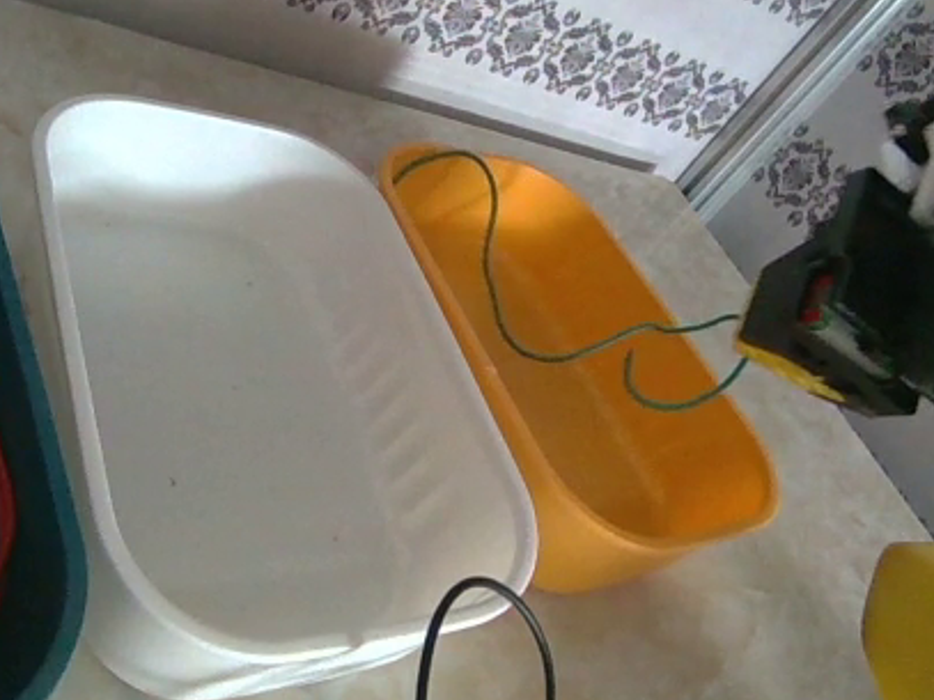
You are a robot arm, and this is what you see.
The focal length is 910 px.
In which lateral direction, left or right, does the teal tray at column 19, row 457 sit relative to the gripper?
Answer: Left.
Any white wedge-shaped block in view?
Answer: Nope.
